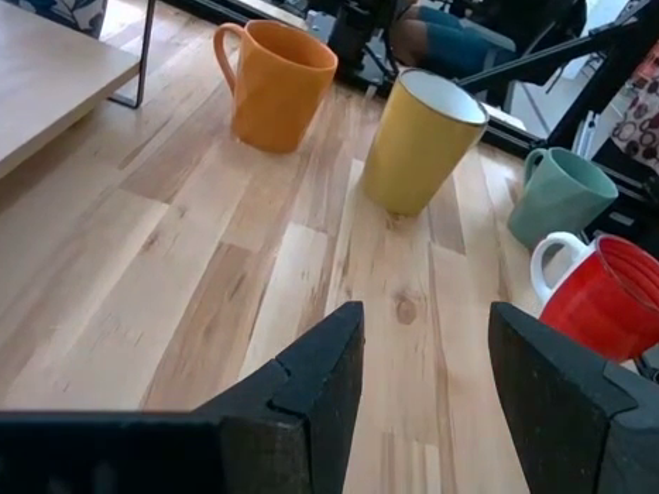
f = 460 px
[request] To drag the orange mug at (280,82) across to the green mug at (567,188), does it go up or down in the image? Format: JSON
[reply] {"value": "down"}
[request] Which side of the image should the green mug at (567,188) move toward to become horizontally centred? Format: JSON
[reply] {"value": "left"}
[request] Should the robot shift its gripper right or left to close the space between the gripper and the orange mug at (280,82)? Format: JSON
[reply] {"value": "left"}
